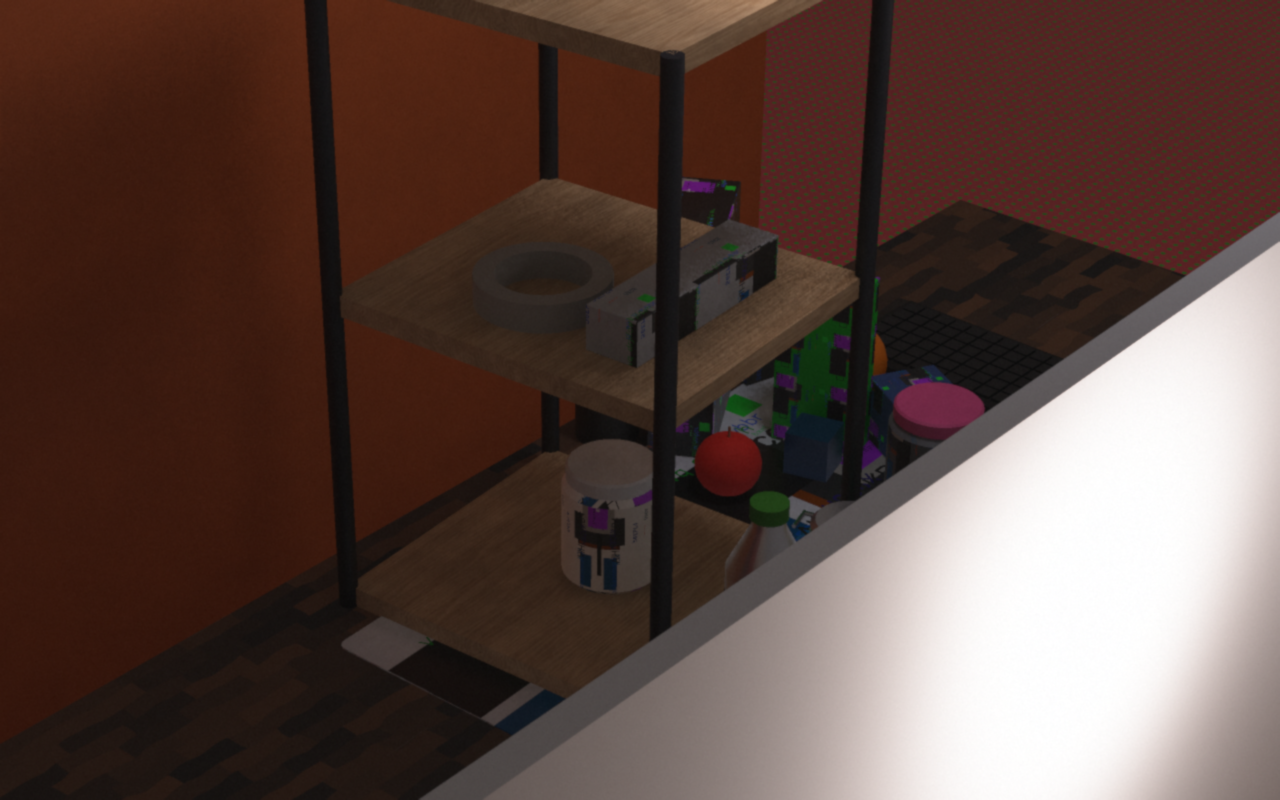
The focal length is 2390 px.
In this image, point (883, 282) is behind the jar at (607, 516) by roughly 59 cm.
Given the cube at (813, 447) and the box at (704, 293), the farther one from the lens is the cube.
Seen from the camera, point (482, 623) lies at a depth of 194 cm.
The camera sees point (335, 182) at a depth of 180 cm.
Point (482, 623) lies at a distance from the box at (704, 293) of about 34 cm.
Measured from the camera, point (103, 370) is 218 cm away.
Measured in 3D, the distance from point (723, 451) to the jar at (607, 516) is 21 cm.
